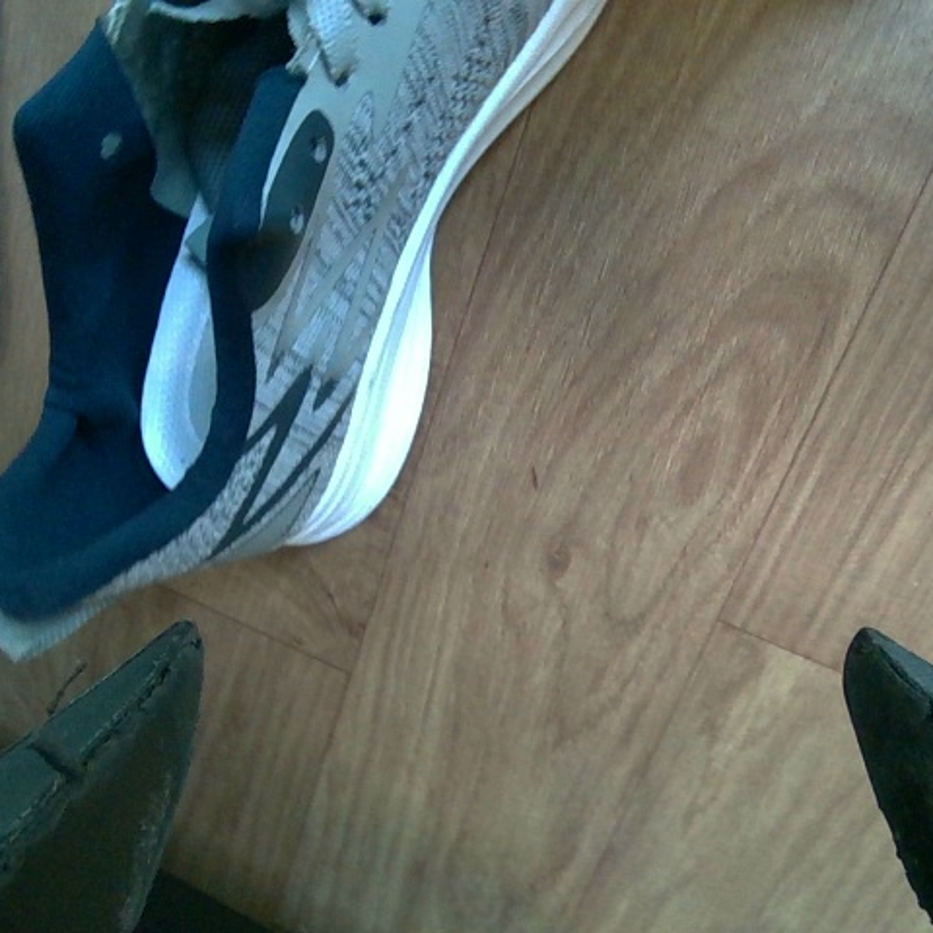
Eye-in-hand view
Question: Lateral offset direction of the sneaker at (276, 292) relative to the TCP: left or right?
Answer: Left.

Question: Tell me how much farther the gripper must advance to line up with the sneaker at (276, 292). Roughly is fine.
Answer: 7 centimetres.

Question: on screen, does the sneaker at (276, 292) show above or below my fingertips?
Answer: Above.

